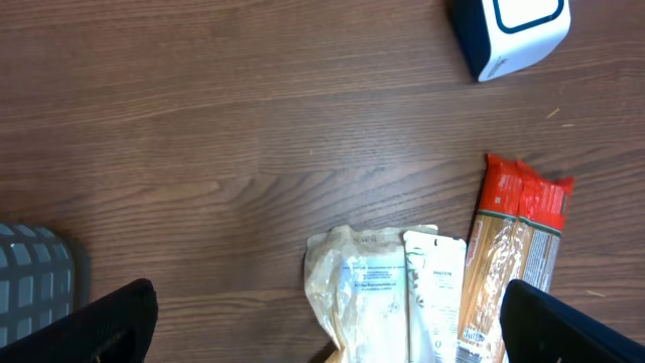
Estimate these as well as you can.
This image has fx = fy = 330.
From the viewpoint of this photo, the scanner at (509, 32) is 32.1 centimetres away.
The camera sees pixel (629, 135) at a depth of 37.7 centimetres.
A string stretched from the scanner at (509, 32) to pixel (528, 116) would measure 10.7 centimetres.
